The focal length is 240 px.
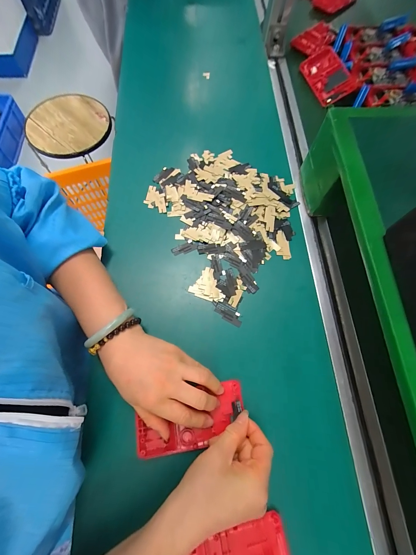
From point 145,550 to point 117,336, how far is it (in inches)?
6.85

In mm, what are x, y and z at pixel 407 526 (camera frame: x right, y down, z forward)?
(217, 271, 261)

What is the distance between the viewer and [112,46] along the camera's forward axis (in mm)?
767

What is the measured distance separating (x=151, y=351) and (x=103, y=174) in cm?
81.3

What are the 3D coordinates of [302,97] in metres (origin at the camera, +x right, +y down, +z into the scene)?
(0.185, -0.353, 0.469)

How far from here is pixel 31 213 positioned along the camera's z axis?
265 millimetres

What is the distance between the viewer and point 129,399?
0.25 m

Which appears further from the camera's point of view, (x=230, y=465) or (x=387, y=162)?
(x=387, y=162)

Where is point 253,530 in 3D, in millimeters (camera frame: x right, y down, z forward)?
(45, 253, 239)

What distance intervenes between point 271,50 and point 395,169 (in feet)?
1.19

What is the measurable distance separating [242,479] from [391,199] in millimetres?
420

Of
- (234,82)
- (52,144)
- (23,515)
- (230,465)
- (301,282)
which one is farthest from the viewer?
(52,144)

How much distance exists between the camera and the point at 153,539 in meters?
0.19

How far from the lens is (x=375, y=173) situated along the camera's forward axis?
0.35 m

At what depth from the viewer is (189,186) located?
379 millimetres

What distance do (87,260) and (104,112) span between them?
0.82m

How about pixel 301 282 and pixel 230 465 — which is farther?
pixel 301 282

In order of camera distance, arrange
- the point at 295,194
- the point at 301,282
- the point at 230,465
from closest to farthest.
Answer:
the point at 230,465, the point at 301,282, the point at 295,194

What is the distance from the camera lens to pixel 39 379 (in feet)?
0.61

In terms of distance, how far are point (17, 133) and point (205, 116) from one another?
108.5cm

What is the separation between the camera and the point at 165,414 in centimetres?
23.9

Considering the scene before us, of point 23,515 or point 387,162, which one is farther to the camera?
point 387,162

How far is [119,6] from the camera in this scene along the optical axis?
0.67 meters
